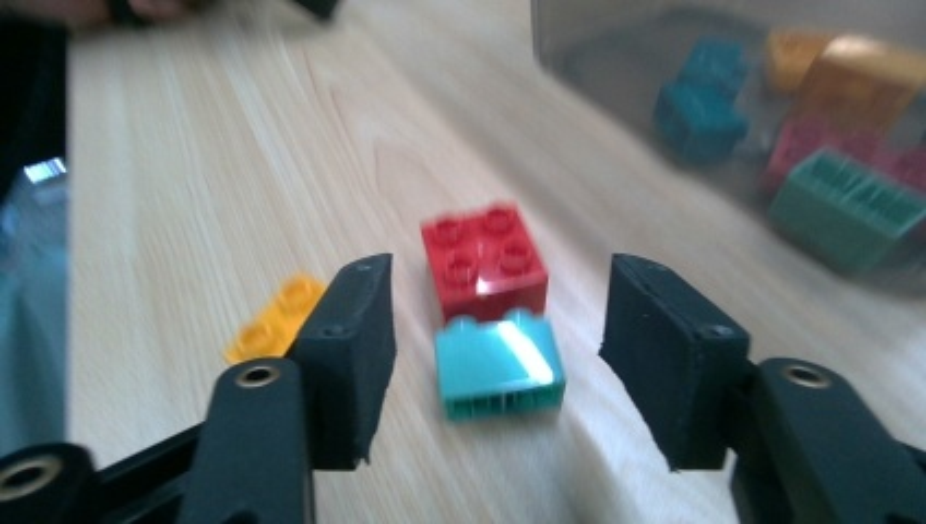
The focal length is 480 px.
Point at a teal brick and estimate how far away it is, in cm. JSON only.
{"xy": [501, 365], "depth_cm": 12.1}
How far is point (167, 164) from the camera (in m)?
0.212
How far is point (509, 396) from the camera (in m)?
0.124
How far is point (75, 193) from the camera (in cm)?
20.4
